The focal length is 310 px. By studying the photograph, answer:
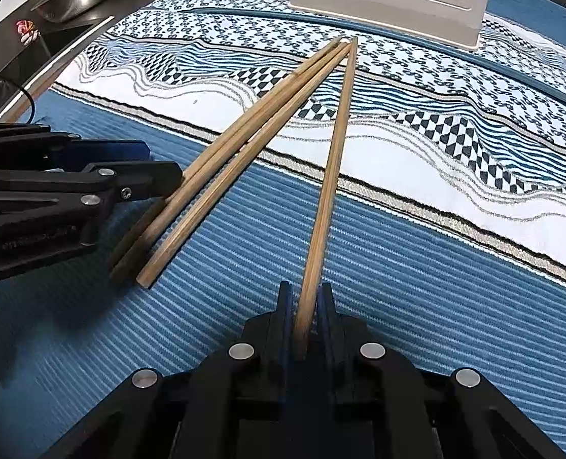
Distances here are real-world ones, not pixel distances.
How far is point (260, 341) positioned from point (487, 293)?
0.343 feet

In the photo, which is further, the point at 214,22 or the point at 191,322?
the point at 214,22

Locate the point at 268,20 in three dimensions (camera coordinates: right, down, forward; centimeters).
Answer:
(-1.7, -20.7, 26.0)

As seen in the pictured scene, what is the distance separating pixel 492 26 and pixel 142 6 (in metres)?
0.546

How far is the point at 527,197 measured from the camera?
13.7 cm

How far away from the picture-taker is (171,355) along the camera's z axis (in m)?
0.125

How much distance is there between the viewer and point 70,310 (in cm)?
14.0

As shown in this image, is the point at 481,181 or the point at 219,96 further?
the point at 219,96

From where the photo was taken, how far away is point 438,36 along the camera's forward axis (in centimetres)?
20.7

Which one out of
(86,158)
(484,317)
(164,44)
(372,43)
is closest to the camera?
(484,317)

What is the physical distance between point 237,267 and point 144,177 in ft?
0.197

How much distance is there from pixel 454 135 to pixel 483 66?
10.6 cm

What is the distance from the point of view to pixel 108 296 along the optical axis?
142 mm

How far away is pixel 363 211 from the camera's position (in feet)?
0.484

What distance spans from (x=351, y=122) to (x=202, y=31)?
0.198 metres

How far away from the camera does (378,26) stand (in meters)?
0.227

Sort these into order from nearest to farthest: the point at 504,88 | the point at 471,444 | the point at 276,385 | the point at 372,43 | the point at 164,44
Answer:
the point at 471,444
the point at 276,385
the point at 504,88
the point at 372,43
the point at 164,44

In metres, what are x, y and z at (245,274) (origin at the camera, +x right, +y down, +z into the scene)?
(-0.017, 0.020, 0.140)

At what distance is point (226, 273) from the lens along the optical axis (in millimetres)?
141

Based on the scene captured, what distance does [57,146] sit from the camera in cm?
12.6

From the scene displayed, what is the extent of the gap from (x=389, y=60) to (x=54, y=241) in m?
0.239

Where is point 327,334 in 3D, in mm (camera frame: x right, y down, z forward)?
(13, 32, 91)

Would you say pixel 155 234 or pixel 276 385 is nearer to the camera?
pixel 276 385
